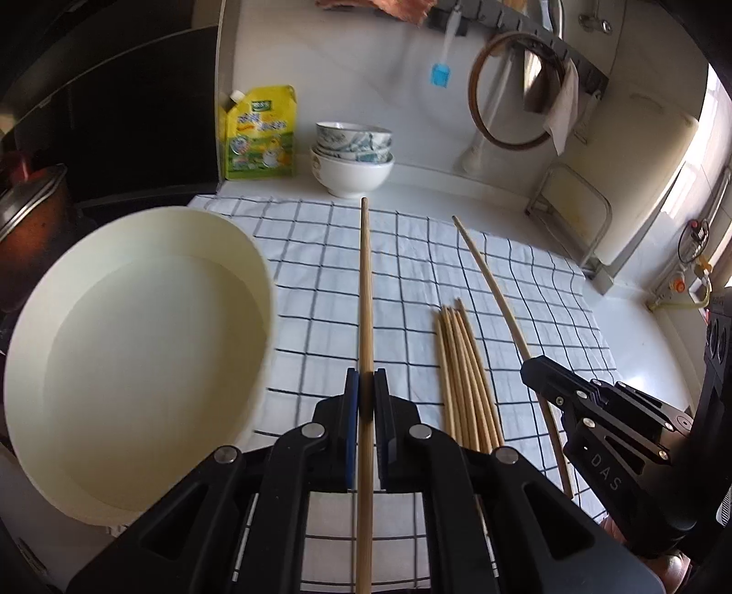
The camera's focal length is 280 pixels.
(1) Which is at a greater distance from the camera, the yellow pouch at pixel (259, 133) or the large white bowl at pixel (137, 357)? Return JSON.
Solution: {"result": "yellow pouch"}
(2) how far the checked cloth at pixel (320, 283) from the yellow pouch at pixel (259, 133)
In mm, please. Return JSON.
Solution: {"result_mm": 322}
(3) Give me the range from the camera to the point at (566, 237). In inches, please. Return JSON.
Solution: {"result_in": 19.4}
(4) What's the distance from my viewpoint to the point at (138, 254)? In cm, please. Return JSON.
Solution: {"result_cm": 23.7}
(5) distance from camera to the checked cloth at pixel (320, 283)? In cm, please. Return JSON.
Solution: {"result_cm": 30.2}
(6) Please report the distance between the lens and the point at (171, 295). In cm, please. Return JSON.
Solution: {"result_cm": 22.4}
